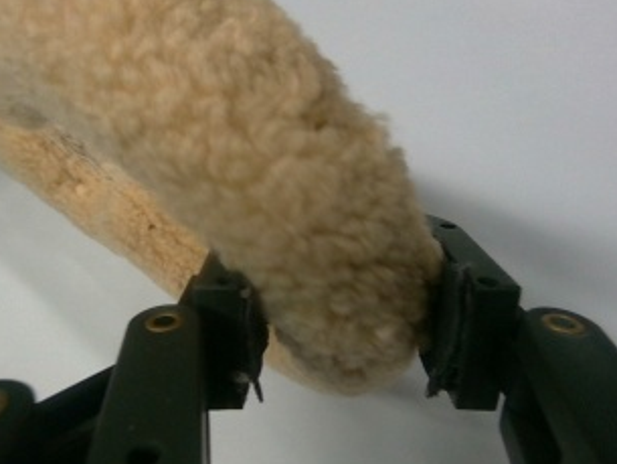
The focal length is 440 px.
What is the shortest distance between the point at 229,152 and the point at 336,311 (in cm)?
3.5

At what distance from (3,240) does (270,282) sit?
0.665 feet

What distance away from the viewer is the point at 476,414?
134 millimetres

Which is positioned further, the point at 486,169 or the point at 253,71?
the point at 486,169

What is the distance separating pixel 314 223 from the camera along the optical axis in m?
0.079

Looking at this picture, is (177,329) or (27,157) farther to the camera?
(27,157)

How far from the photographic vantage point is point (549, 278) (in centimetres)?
14.7

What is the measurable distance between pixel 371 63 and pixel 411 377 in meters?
0.146

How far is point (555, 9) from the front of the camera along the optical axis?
0.200m

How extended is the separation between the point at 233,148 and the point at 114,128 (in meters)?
0.023

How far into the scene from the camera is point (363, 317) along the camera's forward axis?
85 millimetres

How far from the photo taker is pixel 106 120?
80mm

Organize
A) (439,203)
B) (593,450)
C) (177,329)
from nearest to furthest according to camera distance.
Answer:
1. (593,450)
2. (177,329)
3. (439,203)

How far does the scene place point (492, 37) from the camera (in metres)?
0.202

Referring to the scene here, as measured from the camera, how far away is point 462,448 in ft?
0.429

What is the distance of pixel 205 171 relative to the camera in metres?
0.077

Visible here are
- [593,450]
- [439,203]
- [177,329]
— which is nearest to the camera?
[593,450]

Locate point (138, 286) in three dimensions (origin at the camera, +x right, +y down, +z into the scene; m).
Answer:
(-0.073, 0.023, 0.186)

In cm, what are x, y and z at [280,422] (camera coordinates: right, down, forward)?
(-1.0, 6.3, 14.6)

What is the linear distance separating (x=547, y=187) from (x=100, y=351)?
0.601ft

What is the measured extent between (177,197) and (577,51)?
187mm

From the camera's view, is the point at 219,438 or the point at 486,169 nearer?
the point at 219,438

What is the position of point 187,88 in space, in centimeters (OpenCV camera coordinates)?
(-2.1, -2.5, 7.5)
